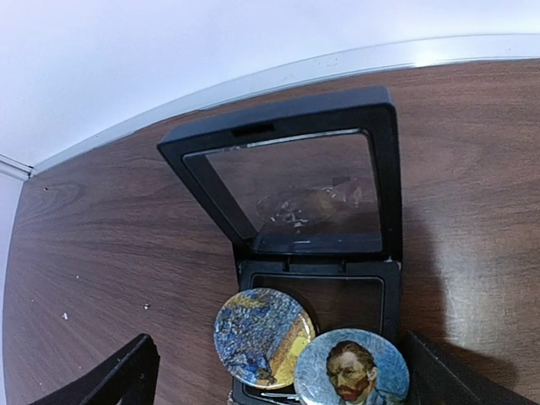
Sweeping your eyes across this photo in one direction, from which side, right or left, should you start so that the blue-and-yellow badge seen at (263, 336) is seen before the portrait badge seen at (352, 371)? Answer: left
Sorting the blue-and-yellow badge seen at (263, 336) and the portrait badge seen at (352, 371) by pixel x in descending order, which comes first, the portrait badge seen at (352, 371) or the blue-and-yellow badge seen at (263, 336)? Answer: the portrait badge
